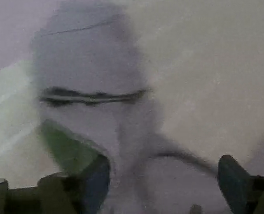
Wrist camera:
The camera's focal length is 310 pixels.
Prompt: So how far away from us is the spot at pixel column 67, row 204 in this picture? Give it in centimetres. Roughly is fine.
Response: 8 centimetres

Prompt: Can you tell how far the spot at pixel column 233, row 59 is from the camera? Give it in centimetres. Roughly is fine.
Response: 31 centimetres

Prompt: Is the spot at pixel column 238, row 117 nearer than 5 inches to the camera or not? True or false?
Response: false

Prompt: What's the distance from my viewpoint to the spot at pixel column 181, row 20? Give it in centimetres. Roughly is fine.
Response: 33 centimetres

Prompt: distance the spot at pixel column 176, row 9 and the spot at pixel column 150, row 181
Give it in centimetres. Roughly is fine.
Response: 20 centimetres

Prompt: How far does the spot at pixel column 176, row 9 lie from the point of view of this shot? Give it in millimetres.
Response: 334 millimetres

